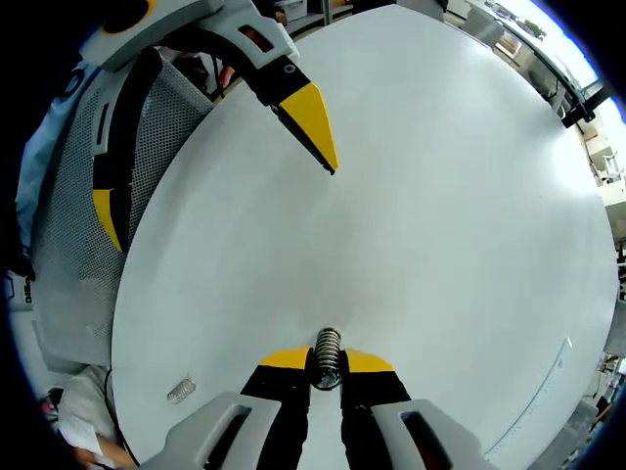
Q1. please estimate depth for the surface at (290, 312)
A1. Looks like 14.7 centimeters.

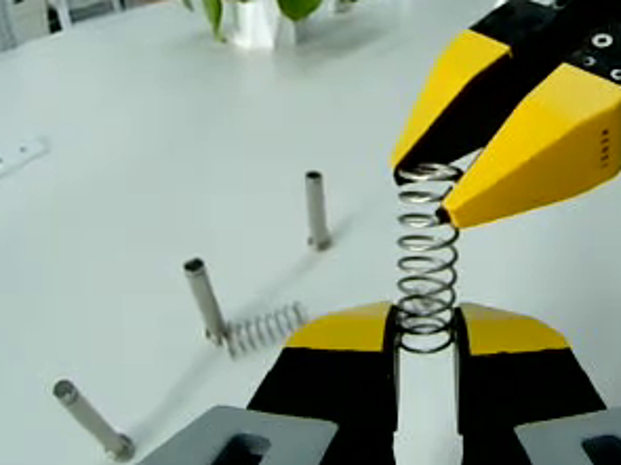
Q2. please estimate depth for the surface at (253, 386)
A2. Looks like 23.3 centimeters.

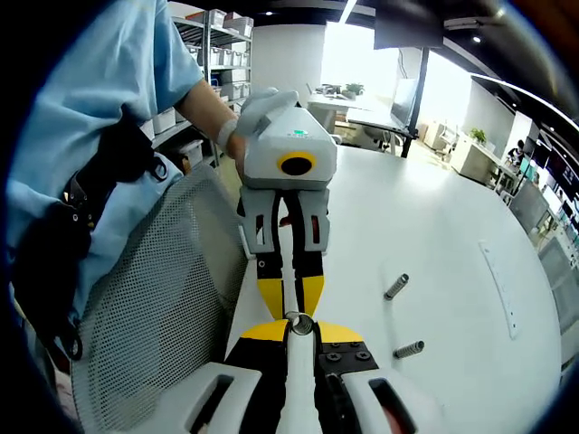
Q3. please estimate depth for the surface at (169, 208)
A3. Looks like 21.2 centimeters.

